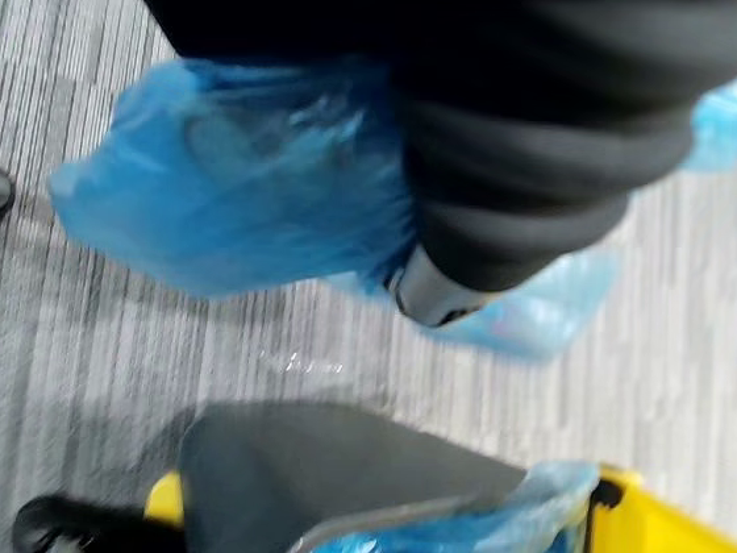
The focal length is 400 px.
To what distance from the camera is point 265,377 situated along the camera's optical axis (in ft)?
1.801

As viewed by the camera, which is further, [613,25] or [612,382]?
[612,382]

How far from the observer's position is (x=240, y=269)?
4.53 inches

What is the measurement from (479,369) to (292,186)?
2.439 ft

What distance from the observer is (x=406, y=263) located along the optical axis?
0.098 m

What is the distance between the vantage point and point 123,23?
1.654 feet

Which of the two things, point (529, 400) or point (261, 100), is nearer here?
point (261, 100)

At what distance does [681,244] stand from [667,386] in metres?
0.448

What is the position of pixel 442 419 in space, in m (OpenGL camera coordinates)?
(0.134, -0.257, -0.715)

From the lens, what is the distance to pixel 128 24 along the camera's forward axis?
1.662 ft

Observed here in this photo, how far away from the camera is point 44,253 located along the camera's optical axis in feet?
1.461

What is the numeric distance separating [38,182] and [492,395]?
0.782m

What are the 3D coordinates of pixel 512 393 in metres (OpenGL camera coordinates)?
(0.294, -0.237, -0.811)

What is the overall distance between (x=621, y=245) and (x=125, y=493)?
118.9cm

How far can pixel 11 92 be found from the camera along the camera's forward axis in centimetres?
44.2

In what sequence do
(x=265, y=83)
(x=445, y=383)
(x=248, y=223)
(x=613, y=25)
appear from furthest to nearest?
1. (x=445, y=383)
2. (x=248, y=223)
3. (x=265, y=83)
4. (x=613, y=25)

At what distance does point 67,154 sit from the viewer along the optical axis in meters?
0.464
